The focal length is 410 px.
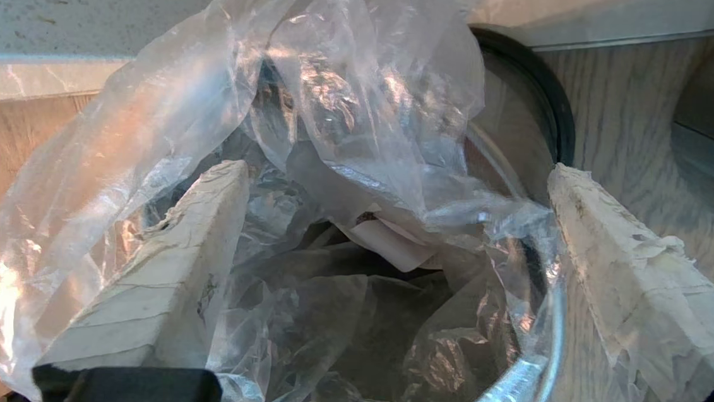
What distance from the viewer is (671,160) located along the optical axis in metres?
0.377

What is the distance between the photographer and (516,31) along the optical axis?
1.287 feet

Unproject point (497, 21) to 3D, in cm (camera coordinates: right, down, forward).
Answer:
(13.9, -17.7, 39.7)

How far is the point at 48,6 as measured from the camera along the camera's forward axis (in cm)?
27.9

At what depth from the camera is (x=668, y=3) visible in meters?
0.338

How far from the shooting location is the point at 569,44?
37.7 cm

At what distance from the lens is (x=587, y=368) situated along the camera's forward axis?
18.33 inches

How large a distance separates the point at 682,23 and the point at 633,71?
49 millimetres

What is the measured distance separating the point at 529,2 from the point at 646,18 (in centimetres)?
10.0

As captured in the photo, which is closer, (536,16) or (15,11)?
(15,11)

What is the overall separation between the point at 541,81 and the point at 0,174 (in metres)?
1.010

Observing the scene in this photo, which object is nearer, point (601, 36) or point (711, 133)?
point (711, 133)

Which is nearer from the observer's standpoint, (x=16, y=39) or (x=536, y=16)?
(x=16, y=39)

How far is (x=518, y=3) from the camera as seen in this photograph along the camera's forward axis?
38.6cm

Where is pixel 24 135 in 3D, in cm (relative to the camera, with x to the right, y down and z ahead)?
(-62.3, -12.3, 76.8)

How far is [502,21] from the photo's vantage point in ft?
1.294

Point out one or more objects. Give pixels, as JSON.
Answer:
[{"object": "trash bag", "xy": [315, 122]}]
